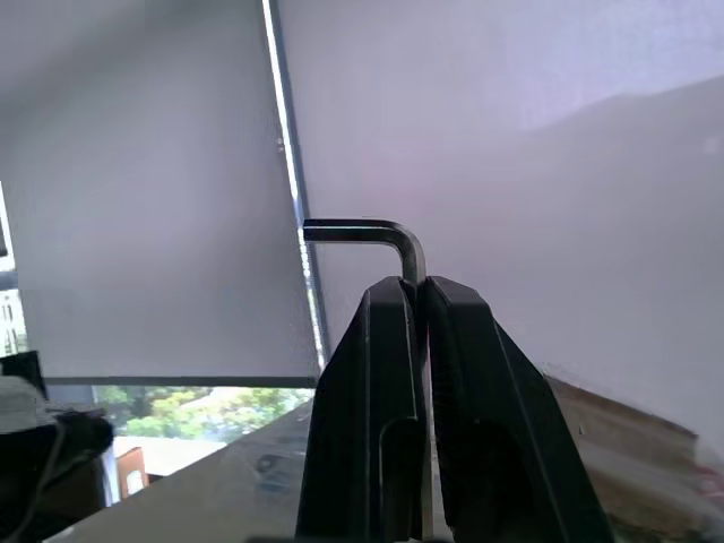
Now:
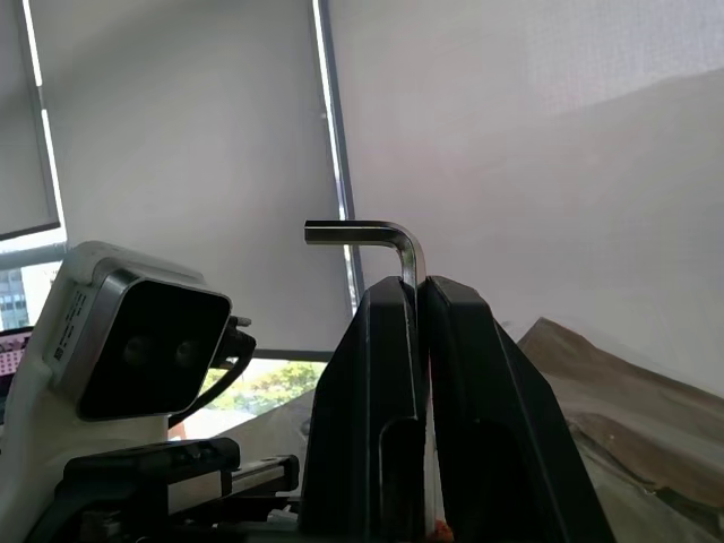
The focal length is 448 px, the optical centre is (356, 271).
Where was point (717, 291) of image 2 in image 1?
[661, 306]
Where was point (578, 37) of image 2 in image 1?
[521, 65]
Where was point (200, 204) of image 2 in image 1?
[157, 229]
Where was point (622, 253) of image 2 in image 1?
[572, 272]
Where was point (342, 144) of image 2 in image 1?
[298, 167]
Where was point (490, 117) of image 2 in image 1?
[441, 140]
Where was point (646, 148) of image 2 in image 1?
[589, 171]
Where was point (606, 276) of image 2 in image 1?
[559, 294]
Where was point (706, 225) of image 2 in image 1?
[647, 244]
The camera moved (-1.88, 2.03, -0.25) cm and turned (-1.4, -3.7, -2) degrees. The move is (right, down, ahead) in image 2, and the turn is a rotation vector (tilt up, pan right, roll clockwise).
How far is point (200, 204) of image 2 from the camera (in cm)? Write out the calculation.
Same point in image 1: (157, 229)
Lens distortion: small
Without the rotation = (157, 229) rotated by (1.4, 3.7, 2) degrees = (192, 213)
Parallax in y = 213 - 204 = 9 px, too small to triangulate
Depth: about 93.7 cm
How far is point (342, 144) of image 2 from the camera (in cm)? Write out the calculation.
Same point in image 1: (298, 167)
Lens distortion: small
Without the rotation = (298, 167) rotated by (1.4, 3.7, 2) degrees = (331, 155)
Parallax in x = 331 - 342 = -11 px
Pixels from centre = 331 - 356 = -25 px
Depth = (focal length * move right - pixels from centre * move ahead) / parallax = (448 * (-1.88) - (-25) * (-0.25)) / (-11) = (-842.24 - 6.25) / (-11) = -848.49 / (-11) = 77.1 cm
